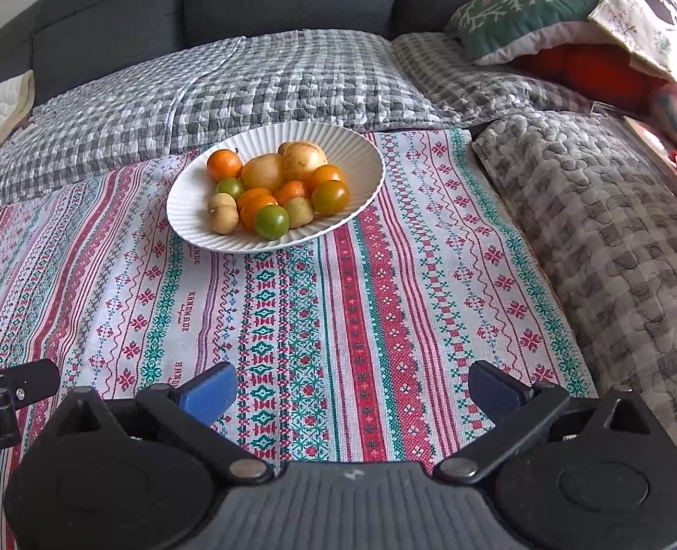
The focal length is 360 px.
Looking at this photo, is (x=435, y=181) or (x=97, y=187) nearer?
(x=435, y=181)

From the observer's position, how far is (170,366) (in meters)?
0.25

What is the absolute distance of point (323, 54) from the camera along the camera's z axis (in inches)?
22.62

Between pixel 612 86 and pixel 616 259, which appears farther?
pixel 612 86

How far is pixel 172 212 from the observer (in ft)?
1.01

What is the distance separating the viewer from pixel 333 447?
0.20 metres

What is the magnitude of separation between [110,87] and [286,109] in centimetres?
56.2

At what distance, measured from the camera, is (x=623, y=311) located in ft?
0.67

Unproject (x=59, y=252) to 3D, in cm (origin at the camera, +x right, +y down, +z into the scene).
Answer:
(-34.6, -2.9, 34.1)

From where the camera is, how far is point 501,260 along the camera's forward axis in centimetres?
28.4

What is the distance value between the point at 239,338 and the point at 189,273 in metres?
0.09

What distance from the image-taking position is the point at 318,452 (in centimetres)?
19.9

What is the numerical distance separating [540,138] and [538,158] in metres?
0.03

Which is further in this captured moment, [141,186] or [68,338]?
[141,186]

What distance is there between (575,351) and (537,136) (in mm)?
237

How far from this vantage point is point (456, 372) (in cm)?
22.6

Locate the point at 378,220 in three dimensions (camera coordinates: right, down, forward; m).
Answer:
(0.037, -0.051, 0.331)

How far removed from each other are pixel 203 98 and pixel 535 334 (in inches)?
19.75

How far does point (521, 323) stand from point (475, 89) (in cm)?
33.6

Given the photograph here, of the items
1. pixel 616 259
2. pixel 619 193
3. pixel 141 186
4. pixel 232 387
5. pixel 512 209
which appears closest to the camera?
pixel 232 387

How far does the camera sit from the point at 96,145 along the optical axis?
1.391 feet

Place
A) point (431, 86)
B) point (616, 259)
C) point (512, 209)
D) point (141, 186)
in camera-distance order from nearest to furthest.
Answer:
point (616, 259), point (512, 209), point (141, 186), point (431, 86)

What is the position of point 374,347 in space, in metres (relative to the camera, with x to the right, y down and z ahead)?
(0.025, 0.050, 0.243)
